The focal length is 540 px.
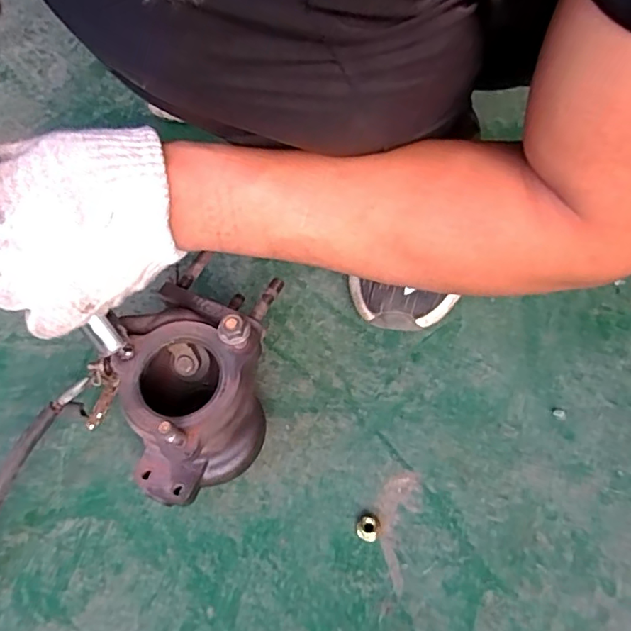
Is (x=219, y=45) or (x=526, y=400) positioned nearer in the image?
(x=219, y=45)

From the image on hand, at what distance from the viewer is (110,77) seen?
730 millimetres

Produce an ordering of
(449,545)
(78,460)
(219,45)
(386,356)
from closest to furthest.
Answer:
(219,45)
(449,545)
(78,460)
(386,356)

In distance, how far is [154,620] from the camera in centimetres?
35.9

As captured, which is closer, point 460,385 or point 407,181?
point 407,181

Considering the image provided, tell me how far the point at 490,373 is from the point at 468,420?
1.96 inches

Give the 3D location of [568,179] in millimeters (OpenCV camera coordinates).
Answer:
(116, -62, 248)

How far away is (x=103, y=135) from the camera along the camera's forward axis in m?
0.31

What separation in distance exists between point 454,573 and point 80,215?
329 millimetres

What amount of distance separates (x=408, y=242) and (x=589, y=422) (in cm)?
25.0

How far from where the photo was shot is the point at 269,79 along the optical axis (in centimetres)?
19.4

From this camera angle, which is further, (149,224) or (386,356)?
(386,356)

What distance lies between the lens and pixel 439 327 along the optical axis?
489 mm

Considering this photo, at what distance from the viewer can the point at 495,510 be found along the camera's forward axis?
39.5 centimetres

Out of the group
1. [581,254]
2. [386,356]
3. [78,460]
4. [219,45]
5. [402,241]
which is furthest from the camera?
[386,356]

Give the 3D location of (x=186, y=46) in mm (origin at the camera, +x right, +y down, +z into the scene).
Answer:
(-41, -85, 172)

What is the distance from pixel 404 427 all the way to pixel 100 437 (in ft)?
0.80

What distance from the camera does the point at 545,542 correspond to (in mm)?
380

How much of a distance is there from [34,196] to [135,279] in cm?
7.1

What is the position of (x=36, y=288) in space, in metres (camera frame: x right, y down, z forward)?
(-0.158, -0.015, 0.309)

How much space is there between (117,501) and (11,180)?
242 mm

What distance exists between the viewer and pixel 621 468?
40.8cm

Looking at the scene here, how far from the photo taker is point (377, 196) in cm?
29.3
